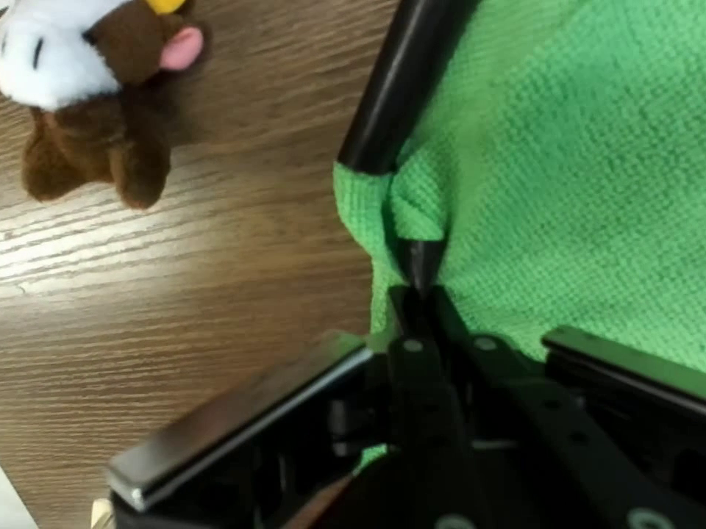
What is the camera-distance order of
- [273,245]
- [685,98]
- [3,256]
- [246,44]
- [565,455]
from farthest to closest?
[3,256], [273,245], [246,44], [685,98], [565,455]

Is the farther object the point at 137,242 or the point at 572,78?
the point at 137,242

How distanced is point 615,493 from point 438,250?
0.092 m

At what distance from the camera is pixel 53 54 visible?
0.129 m

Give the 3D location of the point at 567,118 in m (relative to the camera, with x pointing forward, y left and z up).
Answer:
(0.140, -0.054, 0.037)

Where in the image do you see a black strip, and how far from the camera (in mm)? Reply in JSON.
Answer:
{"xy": [388, 95], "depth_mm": 136}

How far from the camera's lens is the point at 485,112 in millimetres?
142

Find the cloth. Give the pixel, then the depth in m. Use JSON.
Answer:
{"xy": [634, 184], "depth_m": 0.143}

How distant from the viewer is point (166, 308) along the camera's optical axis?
0.668 feet

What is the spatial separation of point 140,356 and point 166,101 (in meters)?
0.106

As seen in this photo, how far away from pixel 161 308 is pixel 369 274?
3.36 inches

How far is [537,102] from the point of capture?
0.451ft

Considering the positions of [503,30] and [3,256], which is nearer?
[503,30]

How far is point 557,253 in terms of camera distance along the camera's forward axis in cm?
15.3

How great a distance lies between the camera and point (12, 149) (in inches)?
7.56

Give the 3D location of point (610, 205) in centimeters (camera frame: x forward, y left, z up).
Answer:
(14.6, -6.8, 1.6)

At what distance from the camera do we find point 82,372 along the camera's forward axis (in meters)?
0.231

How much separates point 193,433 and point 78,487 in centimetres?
22.3

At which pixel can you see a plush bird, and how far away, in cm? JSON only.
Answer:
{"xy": [91, 110], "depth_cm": 13.7}

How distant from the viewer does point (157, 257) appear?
0.639 ft
